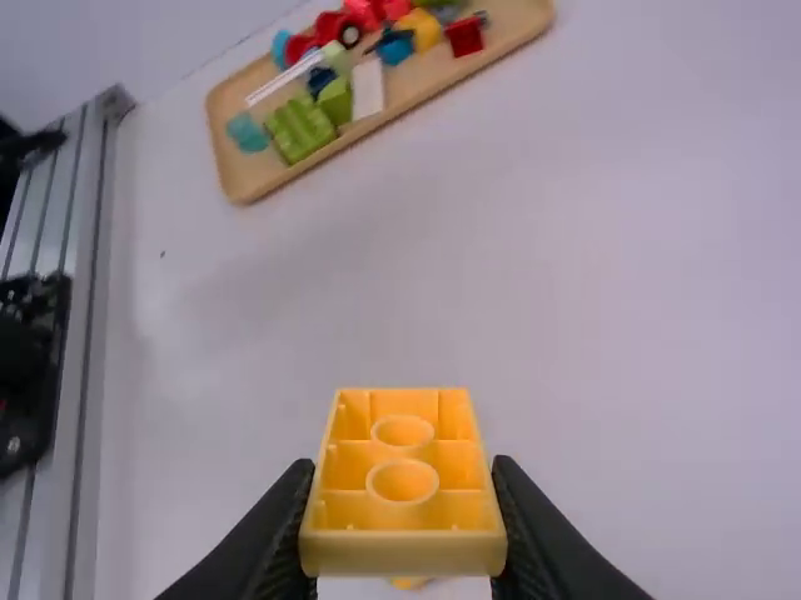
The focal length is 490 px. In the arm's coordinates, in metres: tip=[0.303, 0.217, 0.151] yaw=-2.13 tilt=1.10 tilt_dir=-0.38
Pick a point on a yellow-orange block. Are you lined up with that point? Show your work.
Yellow-orange block: at (402, 505)
Spot straight below the gripper: (405, 485)
Offset right in the image ≈ 0.003 m
Offset up in the image ≈ -0.007 m
Image right, in the arm's axes = (cos(yaw), sin(yaw)) = (cos(-2.13), sin(-2.13)) = (-0.531, -0.848)
Image up, in the arm's axes = (-sin(yaw), cos(yaw)) = (0.848, -0.531)
Move = offset right × image right + offset up × image up = 0.003 × (-0.531, -0.848) + (-0.007) × (0.848, -0.531) = (-0.008, 0.001) m
Goal = tip + move = (0.303, 0.217) + (-0.008, 0.001) = (0.295, 0.218) m
Length of the move = √((-0.008)² + 0.001²) = 0.008 m
Lined up (within 0.02 m)? 0.008 < 0.02, so yes
